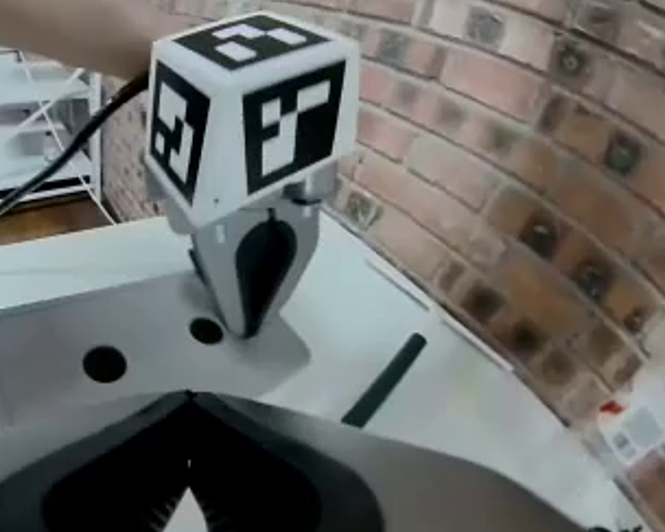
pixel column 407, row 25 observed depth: 40.2 cm.
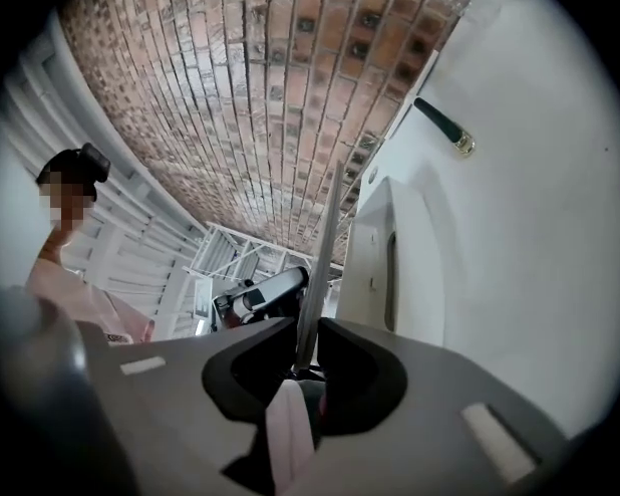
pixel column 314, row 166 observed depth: 53.4 cm.
